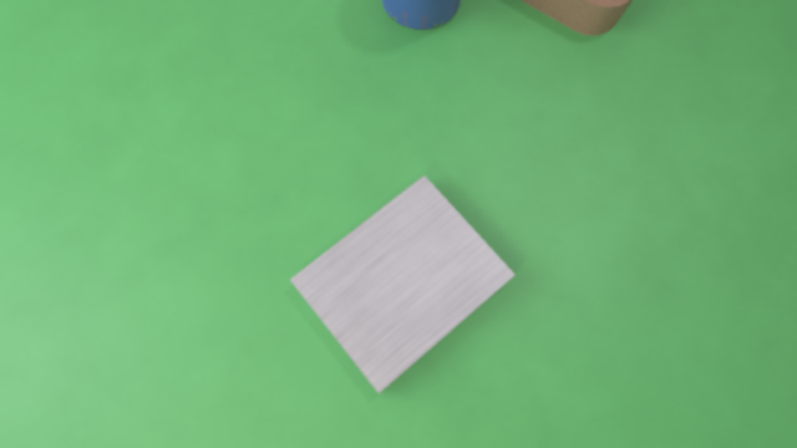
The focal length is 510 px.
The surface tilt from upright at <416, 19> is 0°.
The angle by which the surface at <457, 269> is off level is 0°.
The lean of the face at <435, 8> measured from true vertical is 0°.
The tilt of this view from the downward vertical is 17°.
